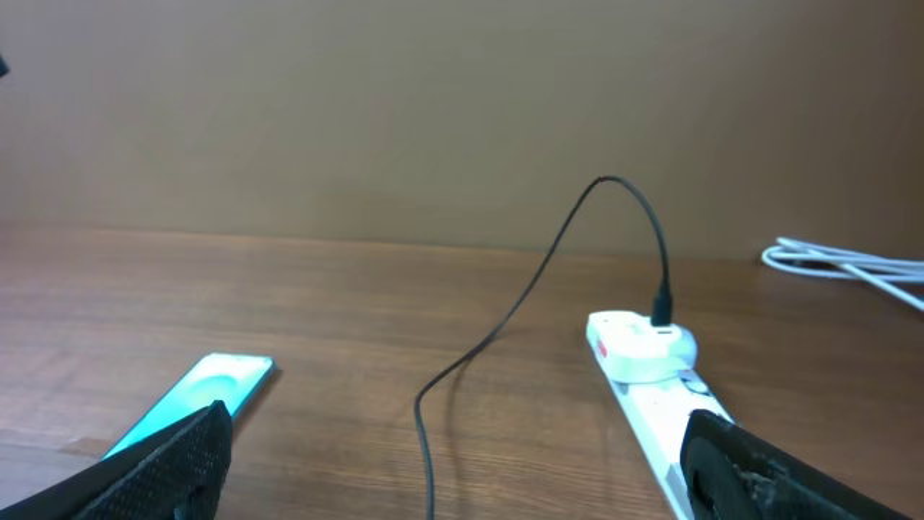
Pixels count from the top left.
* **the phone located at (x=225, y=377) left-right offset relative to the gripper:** left: 19.2 cm
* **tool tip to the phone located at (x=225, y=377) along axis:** 23.5 cm
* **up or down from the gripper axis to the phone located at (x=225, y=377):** down
